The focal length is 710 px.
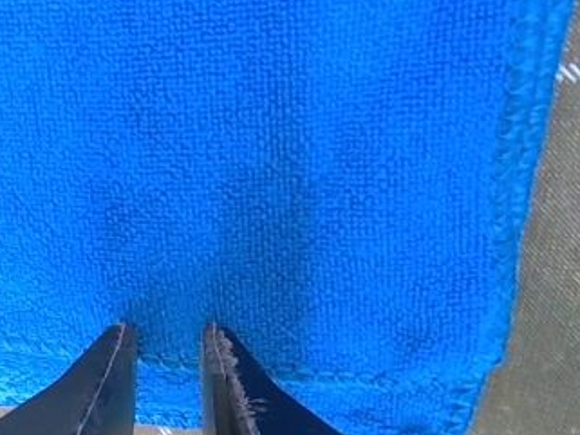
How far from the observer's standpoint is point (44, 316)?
0.150m

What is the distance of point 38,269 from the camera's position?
14.6 cm

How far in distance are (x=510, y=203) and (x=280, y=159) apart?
0.137 ft

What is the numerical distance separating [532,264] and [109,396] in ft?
0.276

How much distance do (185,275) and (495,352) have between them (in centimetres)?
6.3

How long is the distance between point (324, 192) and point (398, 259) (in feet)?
0.063

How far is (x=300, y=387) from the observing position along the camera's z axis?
0.150 metres

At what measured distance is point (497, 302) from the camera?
0.463 feet

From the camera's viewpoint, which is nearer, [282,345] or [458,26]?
[458,26]

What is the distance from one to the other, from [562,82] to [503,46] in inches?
0.52

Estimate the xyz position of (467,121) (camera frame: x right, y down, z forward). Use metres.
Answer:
(0.030, -0.016, 0.131)

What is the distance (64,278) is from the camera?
0.146 metres

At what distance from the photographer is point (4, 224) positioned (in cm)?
14.3

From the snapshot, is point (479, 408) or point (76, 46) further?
point (479, 408)

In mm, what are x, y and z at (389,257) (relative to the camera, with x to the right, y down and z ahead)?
(18, 8, 139)

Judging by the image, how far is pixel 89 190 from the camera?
0.140 meters

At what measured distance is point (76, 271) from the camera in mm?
146

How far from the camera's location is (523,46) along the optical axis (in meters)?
0.126

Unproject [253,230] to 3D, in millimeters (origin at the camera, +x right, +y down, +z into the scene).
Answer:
(-7, 3, 141)

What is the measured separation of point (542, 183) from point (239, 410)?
0.240 feet
